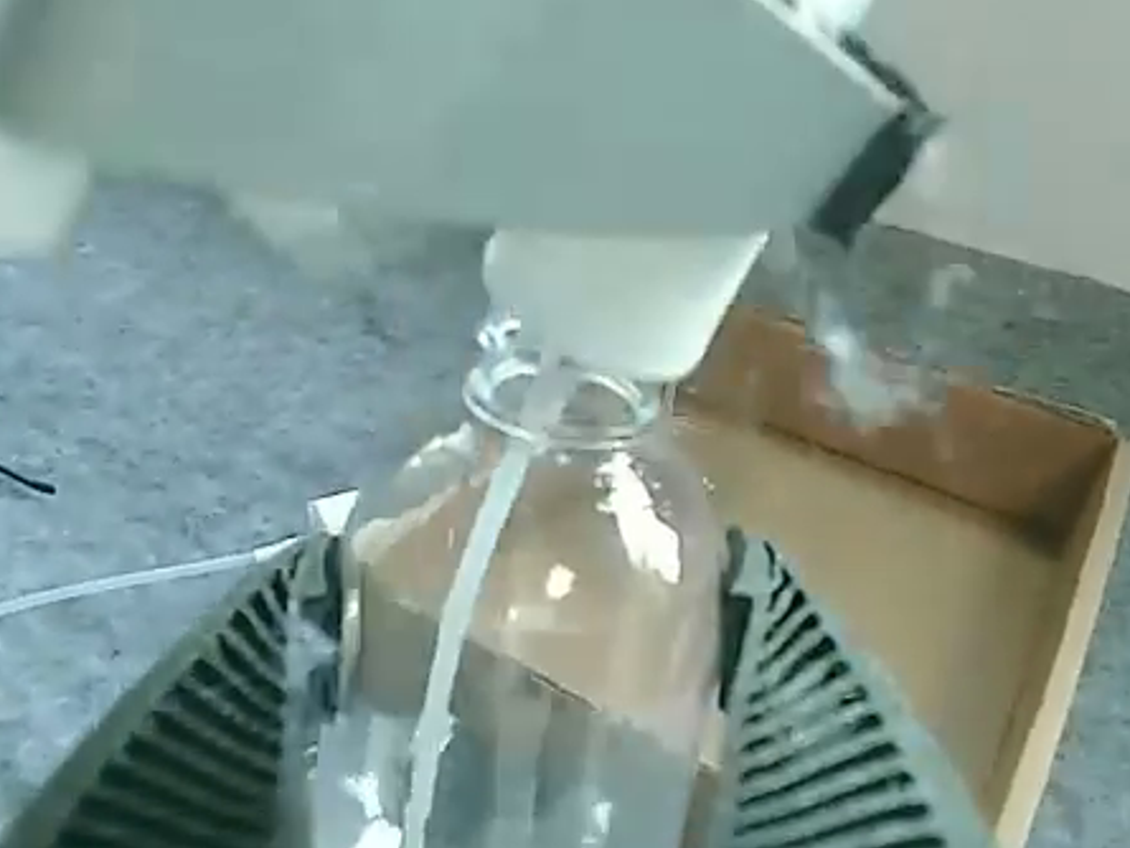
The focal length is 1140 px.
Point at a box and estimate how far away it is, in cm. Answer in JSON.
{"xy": [956, 534], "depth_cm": 33.5}
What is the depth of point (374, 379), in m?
0.387
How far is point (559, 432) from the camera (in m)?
0.110
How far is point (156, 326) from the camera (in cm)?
40.8
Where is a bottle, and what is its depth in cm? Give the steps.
Pixel: (544, 841)
Edges: (347, 626), (715, 675)
Span in pixels = √((715 - 347)² + (675 - 626)²) = 371 px
Actual span ≈ 3.7 cm
Depth = focal length · actual span / span in pixels = 1140 · 3.7 / 371 = 11.4 cm
